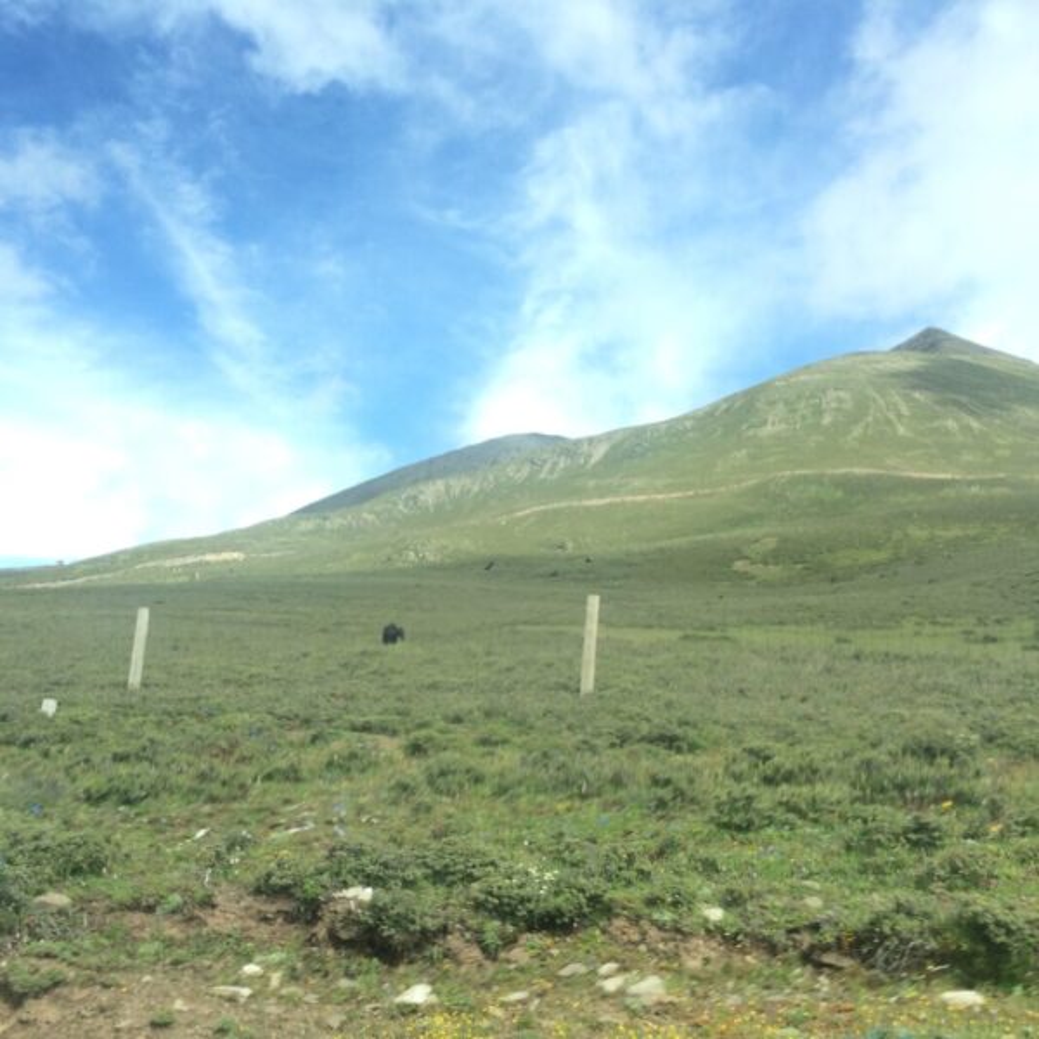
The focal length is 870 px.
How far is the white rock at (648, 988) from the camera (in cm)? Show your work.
Endpoints: (625, 992), (666, 991)
Real size ~ 27.8 cm
Apparent size = sqrt((666 - 625)**2 + (992 - 991)**2) = 41 px
Depth = focal length * real size / apparent size = 870 * 27.8 / 41 = 589.9 cm
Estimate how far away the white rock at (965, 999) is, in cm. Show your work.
Endpoints: (939, 999), (986, 999)
Real size ~ 28.1 cm
Apparent size = 986 - 939 = 47 px
Depth = focal length * real size / apparent size = 870 * 28.1 / 47 = 520.1 cm
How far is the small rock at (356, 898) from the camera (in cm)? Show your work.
Endpoints: (333, 900), (374, 890)
Real size ~ 36.2 cm
Apparent size = sqrt((374 - 333)**2 + (900 - 890)**2) = 42 px
Depth = focal length * real size / apparent size = 870 * 36.2 / 42 = 749.9 cm
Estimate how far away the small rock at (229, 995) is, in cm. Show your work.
Endpoints: (211, 989), (251, 996)
Real size ~ 29.2 cm
Apparent size = sqrt((251 - 211)**2 + (996 - 989)**2) = 41 px
Depth = focal length * real size / apparent size = 870 * 29.2 / 41 = 619.6 cm
